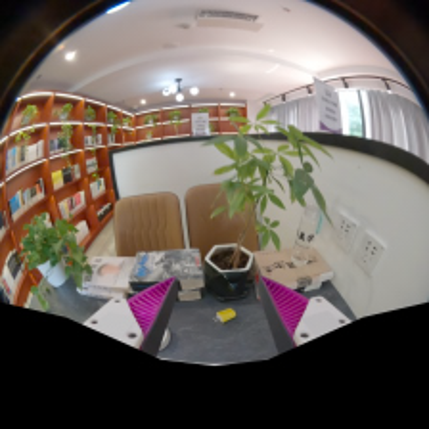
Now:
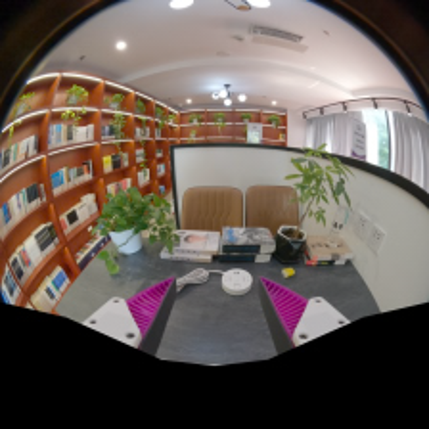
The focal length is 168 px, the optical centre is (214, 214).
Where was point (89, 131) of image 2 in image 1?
[39, 148]
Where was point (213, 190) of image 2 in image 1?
[144, 198]
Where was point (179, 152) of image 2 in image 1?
[118, 157]
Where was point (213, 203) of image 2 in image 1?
[147, 215]
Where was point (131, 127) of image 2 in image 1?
[80, 136]
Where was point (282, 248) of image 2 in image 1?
[215, 281]
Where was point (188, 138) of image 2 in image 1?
[144, 141]
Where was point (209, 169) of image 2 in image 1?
[151, 172]
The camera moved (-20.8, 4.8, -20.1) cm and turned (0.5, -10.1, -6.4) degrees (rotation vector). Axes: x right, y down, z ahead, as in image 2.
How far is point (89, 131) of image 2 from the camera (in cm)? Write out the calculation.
In image 1: (39, 148)
Lens distortion: too large to triangulate
Depth by eye: about 136.4 cm
